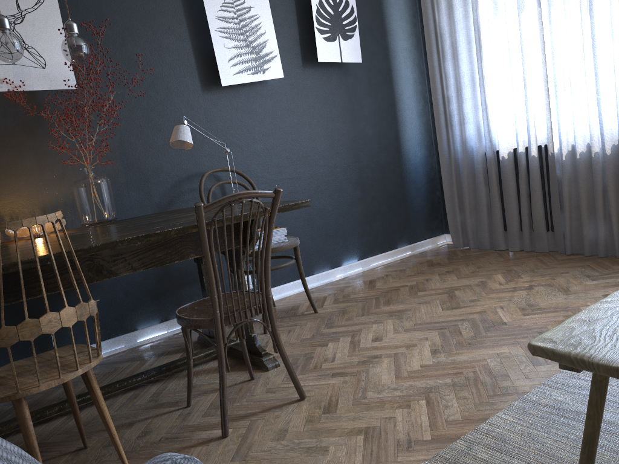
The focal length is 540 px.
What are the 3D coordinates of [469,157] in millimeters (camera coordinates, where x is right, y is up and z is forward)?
(1227, 632, 4098)

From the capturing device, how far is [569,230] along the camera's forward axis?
3.52m

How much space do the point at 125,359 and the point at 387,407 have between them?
157 cm

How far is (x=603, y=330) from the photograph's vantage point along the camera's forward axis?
2.82 feet

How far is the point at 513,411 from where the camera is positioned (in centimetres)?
170

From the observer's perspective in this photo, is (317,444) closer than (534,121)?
Yes

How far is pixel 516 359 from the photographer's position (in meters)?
2.09

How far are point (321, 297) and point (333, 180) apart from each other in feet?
3.00

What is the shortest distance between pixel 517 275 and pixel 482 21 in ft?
6.02

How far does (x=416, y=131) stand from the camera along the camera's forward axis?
4.39 m

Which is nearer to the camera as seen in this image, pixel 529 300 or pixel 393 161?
pixel 529 300

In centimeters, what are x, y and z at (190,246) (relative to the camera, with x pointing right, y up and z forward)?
(-48, -3, 218)

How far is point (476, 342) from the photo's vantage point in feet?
7.63

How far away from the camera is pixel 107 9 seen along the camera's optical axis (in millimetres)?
2922

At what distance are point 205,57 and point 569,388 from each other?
2.66 metres

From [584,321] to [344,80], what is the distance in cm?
329

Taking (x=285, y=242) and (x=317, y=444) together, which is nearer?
(x=317, y=444)

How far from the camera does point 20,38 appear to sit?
2.60m

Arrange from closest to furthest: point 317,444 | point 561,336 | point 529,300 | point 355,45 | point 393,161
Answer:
point 561,336, point 317,444, point 529,300, point 355,45, point 393,161

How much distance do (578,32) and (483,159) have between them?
1.05 meters

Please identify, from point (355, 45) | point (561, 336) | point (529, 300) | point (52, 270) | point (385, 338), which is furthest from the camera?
point (355, 45)

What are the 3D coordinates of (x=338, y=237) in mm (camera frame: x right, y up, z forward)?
(211, 21, 3933)

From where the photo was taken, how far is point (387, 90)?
4.18m
